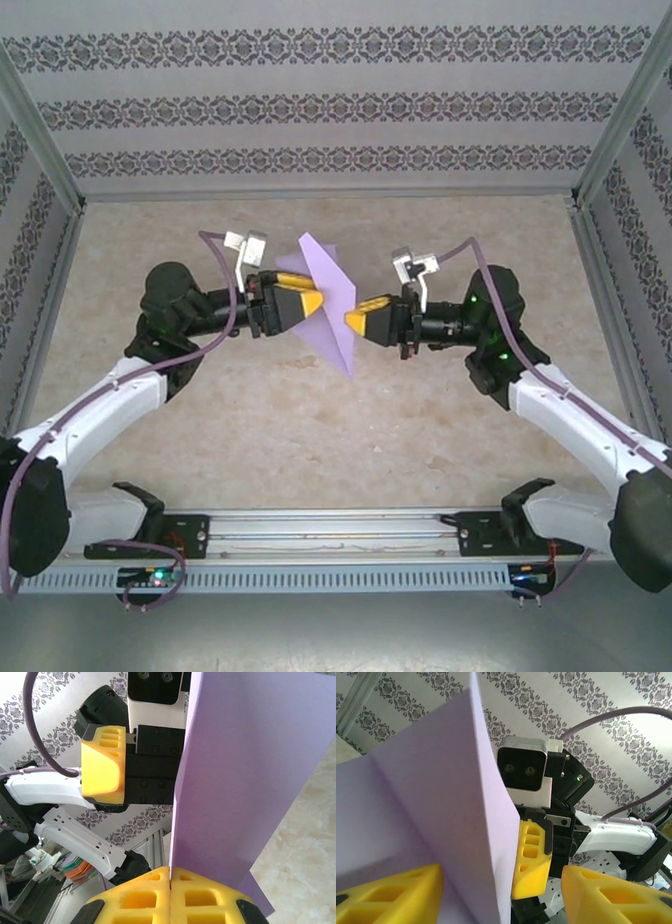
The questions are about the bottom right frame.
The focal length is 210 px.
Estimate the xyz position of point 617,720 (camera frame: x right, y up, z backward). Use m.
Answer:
(0.366, 0.246, -0.639)

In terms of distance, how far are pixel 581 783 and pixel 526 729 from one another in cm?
45.8

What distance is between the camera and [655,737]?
641mm

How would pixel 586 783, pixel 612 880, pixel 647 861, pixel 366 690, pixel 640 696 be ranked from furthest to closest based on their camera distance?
pixel 366 690, pixel 640 696, pixel 647 861, pixel 586 783, pixel 612 880

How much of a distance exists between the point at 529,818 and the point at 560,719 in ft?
1.860

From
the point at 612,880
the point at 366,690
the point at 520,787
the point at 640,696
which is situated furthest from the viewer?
the point at 366,690

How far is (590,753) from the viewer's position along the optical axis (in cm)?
67.2

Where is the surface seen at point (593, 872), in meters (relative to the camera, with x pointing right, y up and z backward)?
(0.038, -0.030, -0.083)

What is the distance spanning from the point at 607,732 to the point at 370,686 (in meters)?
0.781

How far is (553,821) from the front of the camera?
0.206m

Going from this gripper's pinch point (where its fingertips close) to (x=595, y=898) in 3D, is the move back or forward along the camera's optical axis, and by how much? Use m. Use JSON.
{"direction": "back", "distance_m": 0.030}

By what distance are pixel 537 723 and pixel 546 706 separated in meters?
0.056

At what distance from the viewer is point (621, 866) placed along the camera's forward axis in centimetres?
42.9

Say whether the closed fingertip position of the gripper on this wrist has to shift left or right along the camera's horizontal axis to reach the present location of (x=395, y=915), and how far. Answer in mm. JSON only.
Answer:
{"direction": "left", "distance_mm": 30}

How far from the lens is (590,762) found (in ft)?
2.233

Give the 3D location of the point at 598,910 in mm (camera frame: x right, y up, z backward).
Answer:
(30, -34, -62)

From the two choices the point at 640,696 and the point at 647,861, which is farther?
the point at 640,696

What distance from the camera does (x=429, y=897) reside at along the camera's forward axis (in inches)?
3.11

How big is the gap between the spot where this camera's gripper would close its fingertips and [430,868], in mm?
32

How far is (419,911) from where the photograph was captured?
0.070m

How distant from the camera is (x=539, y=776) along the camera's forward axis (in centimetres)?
18.2

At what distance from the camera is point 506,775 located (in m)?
0.188

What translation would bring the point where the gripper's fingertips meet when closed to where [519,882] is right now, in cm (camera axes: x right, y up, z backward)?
(1.1, -1.9, -3.8)

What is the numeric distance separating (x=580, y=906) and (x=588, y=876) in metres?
0.012

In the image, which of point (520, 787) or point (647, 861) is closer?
point (520, 787)

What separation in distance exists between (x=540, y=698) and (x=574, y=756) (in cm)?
21.4

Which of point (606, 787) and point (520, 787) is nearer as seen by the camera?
point (520, 787)
